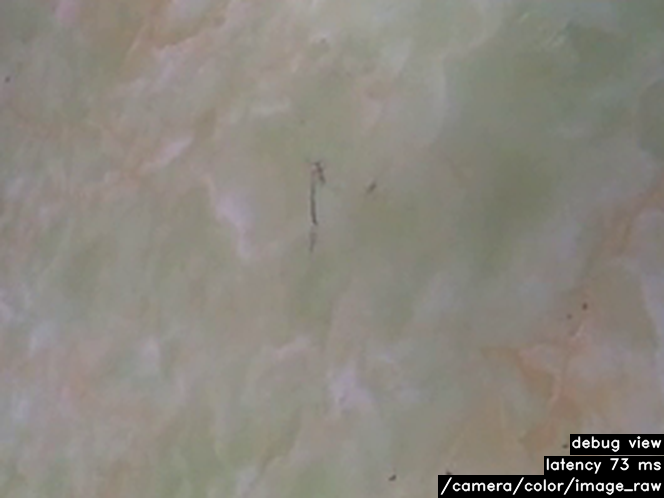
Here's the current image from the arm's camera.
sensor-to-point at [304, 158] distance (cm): 29.3
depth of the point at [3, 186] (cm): 44.5
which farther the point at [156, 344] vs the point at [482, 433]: point at [156, 344]
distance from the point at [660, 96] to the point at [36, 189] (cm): 28.8
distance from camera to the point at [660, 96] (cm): 20.8
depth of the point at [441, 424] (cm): 23.3
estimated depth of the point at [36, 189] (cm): 41.9
